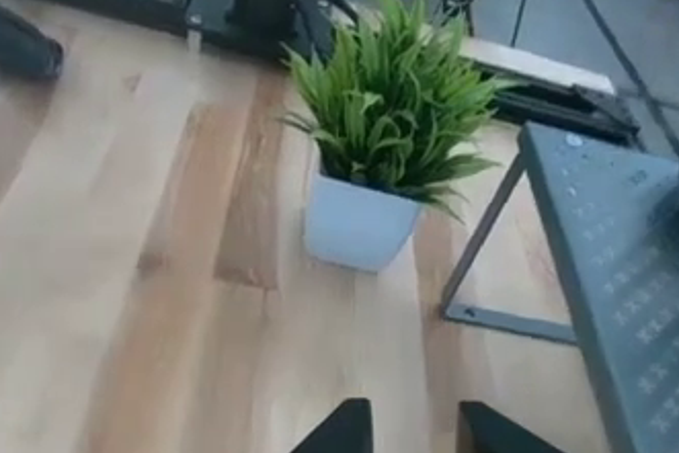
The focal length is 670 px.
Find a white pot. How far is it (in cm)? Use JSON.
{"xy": [362, 218], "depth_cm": 40.2}
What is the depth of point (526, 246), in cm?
51.3
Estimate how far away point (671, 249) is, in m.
0.298
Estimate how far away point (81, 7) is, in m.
0.587
